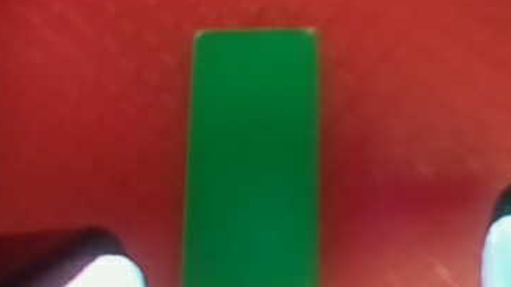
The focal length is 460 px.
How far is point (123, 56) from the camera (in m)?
0.118
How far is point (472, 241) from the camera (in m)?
0.104
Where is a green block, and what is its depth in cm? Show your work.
Location: (252, 172)
Endpoints: (188, 167), (318, 171)
Size in the image = √((318 − 188)² + (171 − 167)²) = 130 px
Physical size ≈ 2.8 cm
Depth = focal length × physical size / size in the image = 460 × 2.8 / 130 = 9.9 cm
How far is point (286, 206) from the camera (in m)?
0.095
